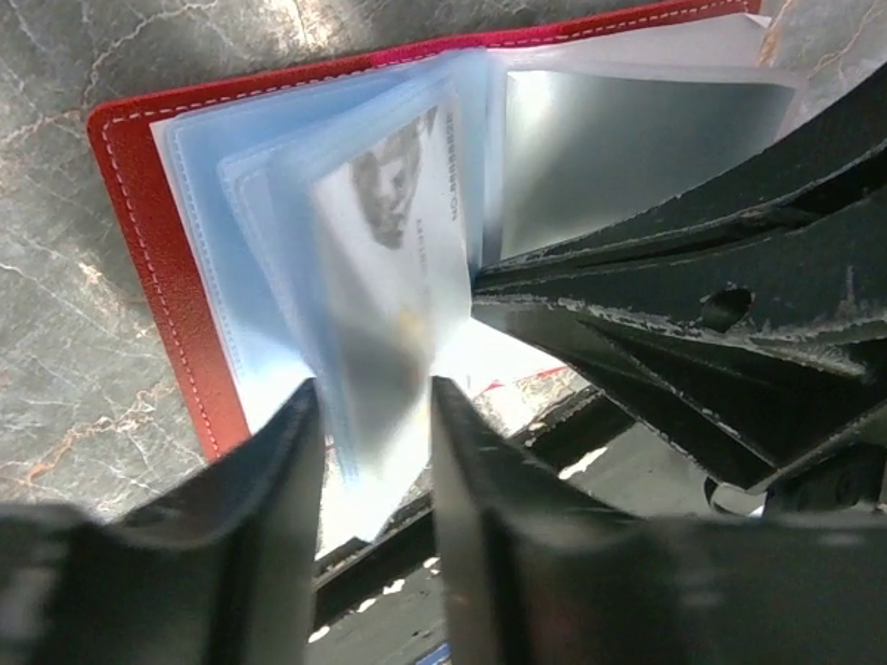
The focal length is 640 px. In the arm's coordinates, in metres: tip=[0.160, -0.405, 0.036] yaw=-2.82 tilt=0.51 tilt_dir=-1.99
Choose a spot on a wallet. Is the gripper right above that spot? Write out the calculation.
Wallet: pixel (170, 255)
Spot straight below the gripper: (378, 392)
Error right in the image ≈ -0.040 m
Error up in the image ≈ 0.031 m
Image right, in the arm's axes = (cos(yaw), sin(yaw)) = (cos(-2.82), sin(-2.82)) = (-0.949, -0.316)
Image up, in the arm's axes = (-sin(yaw), cos(yaw)) = (0.316, -0.949)
Move = error right × image right + error up × image up = -0.040 × (-0.949, -0.316) + 0.031 × (0.316, -0.949) = (0.048, -0.017) m
Goal = tip + move = (0.160, -0.405) + (0.048, -0.017) = (0.208, -0.422) m
Distance to move = √(0.048² + (-0.017)²) = 0.051 m
Lined up (within 0.02 m)? 0.051 ≥ 0.02, so no
